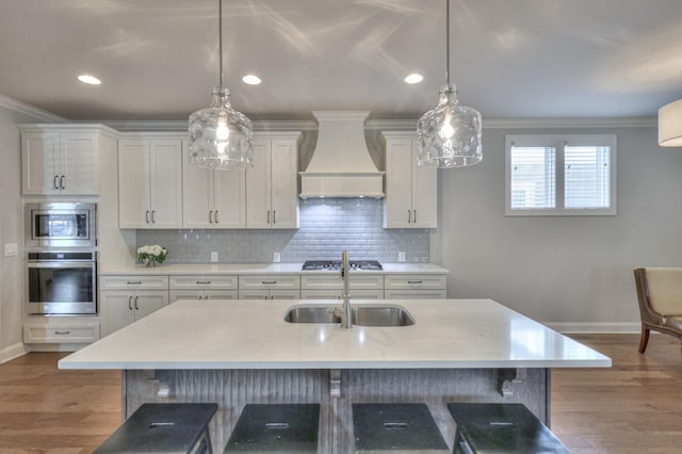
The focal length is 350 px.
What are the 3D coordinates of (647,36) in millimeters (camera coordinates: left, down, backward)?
(-2053, -1275, -2354)

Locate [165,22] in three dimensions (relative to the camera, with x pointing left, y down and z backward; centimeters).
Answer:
(108, -126, -217)

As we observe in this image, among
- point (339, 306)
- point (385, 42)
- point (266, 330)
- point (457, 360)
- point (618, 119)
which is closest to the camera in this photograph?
point (457, 360)

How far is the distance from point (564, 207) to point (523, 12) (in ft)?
9.37

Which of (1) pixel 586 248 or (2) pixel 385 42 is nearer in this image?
(2) pixel 385 42

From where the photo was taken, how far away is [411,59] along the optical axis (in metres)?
2.64

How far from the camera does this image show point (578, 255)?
13.9ft

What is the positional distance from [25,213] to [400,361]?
416 centimetres

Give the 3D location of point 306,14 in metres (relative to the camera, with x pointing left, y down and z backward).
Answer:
(0.21, -1.27, -2.10)

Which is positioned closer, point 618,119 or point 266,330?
point 266,330

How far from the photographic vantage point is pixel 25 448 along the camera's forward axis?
2127mm

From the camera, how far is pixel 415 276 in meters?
3.56

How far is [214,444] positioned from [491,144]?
405cm

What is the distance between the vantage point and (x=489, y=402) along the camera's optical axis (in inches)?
67.0

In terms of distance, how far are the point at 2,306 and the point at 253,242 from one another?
2.44 meters

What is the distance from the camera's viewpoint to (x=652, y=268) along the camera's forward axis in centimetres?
386

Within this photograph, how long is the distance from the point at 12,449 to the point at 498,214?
15.3 feet

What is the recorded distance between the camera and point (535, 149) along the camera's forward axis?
4230 mm

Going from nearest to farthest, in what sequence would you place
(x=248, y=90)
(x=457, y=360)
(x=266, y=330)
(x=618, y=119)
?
1. (x=457, y=360)
2. (x=266, y=330)
3. (x=248, y=90)
4. (x=618, y=119)

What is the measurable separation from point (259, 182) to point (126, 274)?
1.62 metres

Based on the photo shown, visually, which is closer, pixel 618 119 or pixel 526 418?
pixel 526 418

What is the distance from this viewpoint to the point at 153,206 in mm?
3902

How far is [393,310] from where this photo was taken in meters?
2.17
